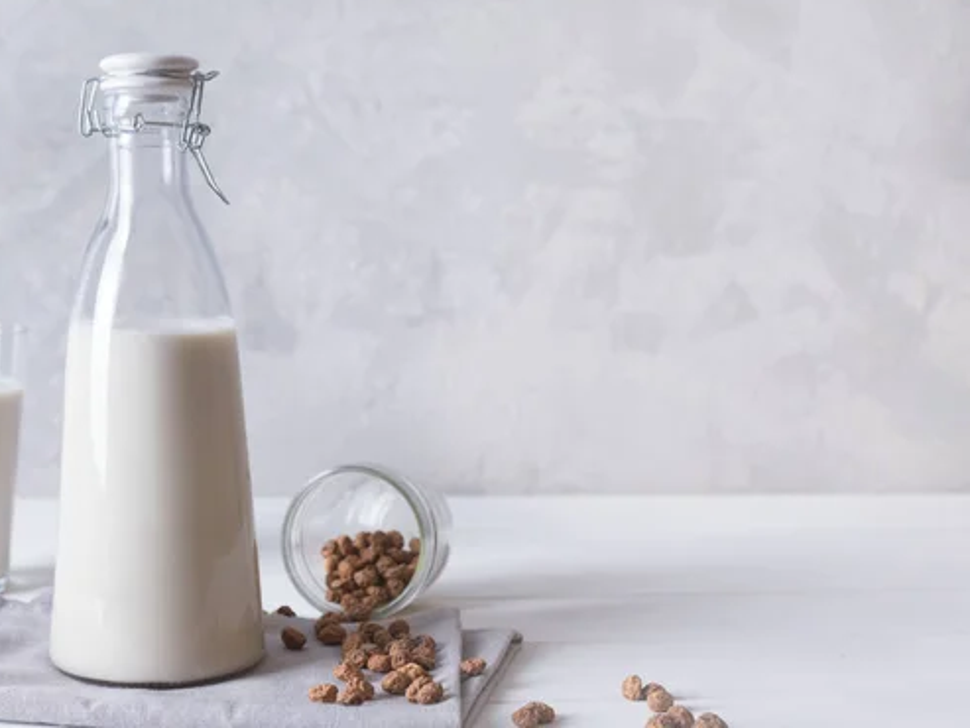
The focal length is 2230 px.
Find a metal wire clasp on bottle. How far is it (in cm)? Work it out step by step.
Position in the image: (140, 122)
Endpoints: (81, 99), (209, 134)
Size in the image = √((209 - 81)² + (134 - 99)²) = 133 px
Actual size ≈ 5.4 cm
Depth = focal length · actual size / size in the image = 2230 · 5.4 / 133 = 90.5 cm
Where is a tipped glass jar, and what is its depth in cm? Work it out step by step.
Position in the image: (355, 516)
Endpoints: (282, 538), (451, 520)
Size in the image = √((451 - 282)² + (538 - 520)²) = 170 px
Actual size ≈ 8.0 cm
Depth = focal length · actual size / size in the image = 2230 · 8.0 / 170 = 104.9 cm
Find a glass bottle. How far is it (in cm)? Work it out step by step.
Position in the image: (152, 414)
Endpoints: (140, 54), (158, 685)
Size in the image = √((158 - 140)² + (685 - 54)²) = 631 px
Actual size ≈ 25.3 cm
Depth = focal length · actual size / size in the image = 2230 · 25.3 / 631 = 89.4 cm
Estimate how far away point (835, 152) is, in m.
1.311
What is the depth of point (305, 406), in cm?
133.3
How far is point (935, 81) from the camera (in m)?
1.308
